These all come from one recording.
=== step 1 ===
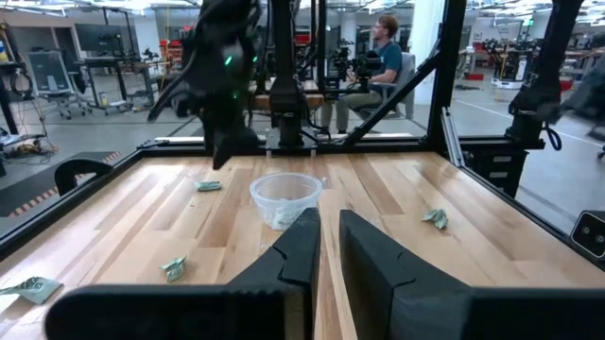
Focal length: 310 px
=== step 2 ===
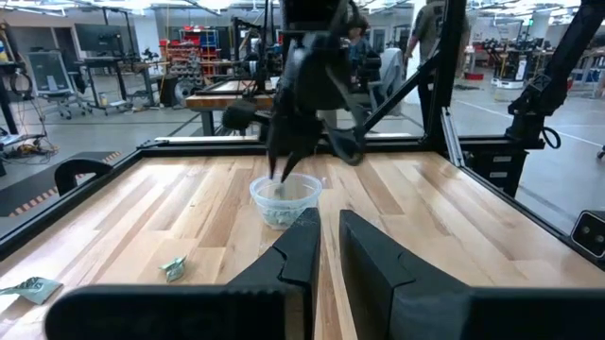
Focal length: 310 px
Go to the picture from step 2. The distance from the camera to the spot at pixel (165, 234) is 17.3 inches.
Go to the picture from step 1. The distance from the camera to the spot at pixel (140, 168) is 27.2 inches.
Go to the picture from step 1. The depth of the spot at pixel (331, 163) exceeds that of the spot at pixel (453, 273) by 13.9 inches.
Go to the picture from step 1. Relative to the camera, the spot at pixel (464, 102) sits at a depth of 159.2 inches.
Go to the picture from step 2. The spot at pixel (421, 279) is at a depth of 2.4 inches.
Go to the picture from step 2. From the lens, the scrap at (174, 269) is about 14.3 inches away.
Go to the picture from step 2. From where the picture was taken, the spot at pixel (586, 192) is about 86.4 inches away.
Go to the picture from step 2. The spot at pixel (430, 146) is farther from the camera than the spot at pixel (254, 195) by 13.0 inches.
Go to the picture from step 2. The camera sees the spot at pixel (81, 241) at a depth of 16.7 inches.
